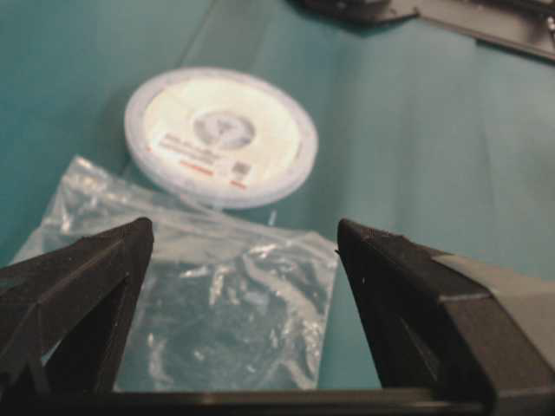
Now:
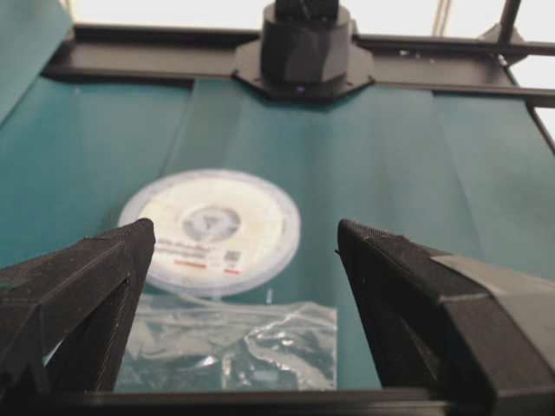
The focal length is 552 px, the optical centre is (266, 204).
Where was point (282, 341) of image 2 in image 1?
[280, 266]
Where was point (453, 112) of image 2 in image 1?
[493, 66]
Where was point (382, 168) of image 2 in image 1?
[411, 109]
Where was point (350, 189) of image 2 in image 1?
[374, 124]
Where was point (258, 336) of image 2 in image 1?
[257, 257]
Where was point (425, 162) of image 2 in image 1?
[455, 113]
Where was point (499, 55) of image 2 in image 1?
[550, 18]
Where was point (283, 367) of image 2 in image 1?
[276, 294]
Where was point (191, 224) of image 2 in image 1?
[202, 126]
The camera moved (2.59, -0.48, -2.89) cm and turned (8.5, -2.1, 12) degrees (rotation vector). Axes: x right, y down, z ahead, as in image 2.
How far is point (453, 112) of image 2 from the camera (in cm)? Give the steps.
Match in image 1: (493, 66)
Lens distortion: small
Without the rotation = (493, 66) rotated by (-8.5, 2.1, -12) degrees = (484, 104)
Disparity in x = 484 - 453 = 31 px
Pixels from centre = 484 - 266 = 218 px
Depth = (focal length × move right - pixels from centre × move ahead) / disparity = (552 × 2.59 - 218 × (-2.89)) / 31 = (1429.68 - (-630.02)) / 31 = 2059.7 / 31 = 66.4 cm
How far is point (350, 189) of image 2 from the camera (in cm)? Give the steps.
Match in image 1: (374, 124)
Lens distortion: small
Without the rotation = (374, 124) rotated by (-8.5, 2.1, -12) degrees = (383, 183)
Disparity in x = 383 - 350 = 33 px
Pixels from centre = 383 - 266 = 117 px
Depth = (focal length × move right - pixels from centre × move ahead) / disparity = (552 × 2.59 - 117 × (-2.89)) / 33 = (1429.68 - (-338.13)) / 33 = 1767.81 / 33 = 53.6 cm
